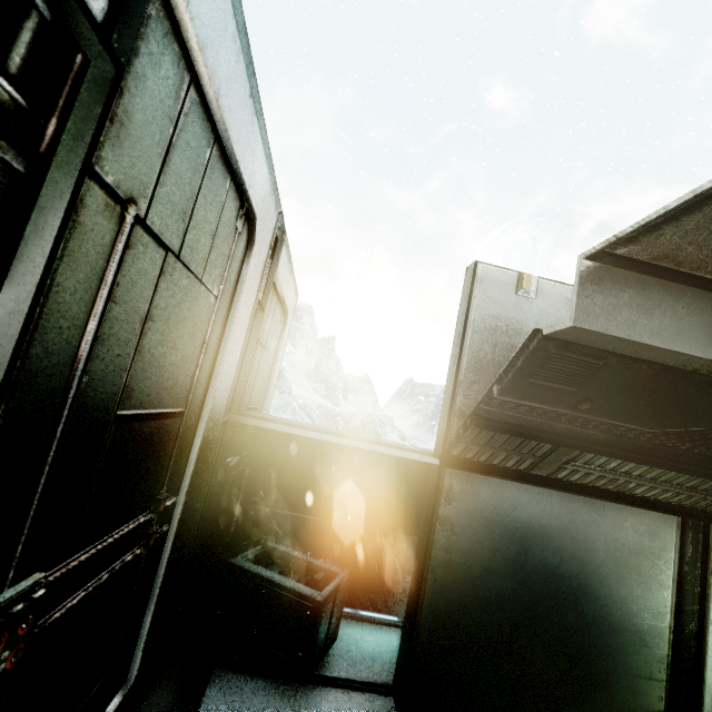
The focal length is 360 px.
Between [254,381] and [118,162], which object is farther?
[254,381]

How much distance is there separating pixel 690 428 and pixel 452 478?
1174mm

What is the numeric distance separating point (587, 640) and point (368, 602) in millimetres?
1637

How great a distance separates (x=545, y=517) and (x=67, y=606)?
7.62 feet

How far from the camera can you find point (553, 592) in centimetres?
213

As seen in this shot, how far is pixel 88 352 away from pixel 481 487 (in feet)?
6.89

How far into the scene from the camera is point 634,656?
6.99 ft

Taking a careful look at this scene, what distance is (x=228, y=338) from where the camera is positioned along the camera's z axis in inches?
69.8

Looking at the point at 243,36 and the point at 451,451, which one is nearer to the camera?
the point at 243,36

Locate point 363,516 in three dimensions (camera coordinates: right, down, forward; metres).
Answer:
(0.08, 1.70, 3.75)

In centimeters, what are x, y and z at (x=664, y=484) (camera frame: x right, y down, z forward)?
(177, 74, 204)

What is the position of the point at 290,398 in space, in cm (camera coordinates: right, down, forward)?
(-509, 335, 2784)

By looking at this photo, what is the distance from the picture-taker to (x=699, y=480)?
6.44ft

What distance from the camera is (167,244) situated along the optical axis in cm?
104

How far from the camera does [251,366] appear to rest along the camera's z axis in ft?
8.46

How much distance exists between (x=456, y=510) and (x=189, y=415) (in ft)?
5.26

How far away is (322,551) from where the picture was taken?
372 centimetres

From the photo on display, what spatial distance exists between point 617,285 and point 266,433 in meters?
2.67

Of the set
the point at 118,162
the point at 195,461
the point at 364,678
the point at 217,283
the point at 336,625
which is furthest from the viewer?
the point at 336,625

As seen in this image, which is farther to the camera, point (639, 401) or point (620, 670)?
point (620, 670)

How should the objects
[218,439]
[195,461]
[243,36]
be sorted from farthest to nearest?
1. [218,439]
2. [195,461]
3. [243,36]

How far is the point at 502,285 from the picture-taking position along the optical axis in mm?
2369

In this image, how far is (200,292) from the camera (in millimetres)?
1363
